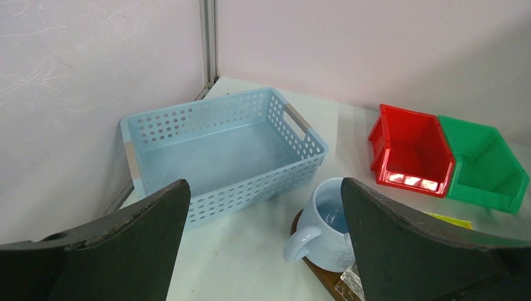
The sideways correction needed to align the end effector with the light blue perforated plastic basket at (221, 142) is 9.1 centimetres left.
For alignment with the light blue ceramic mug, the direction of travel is right.
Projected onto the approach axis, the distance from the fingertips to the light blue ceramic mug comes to 4.5 centimetres.
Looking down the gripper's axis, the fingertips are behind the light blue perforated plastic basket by 28.6 centimetres.
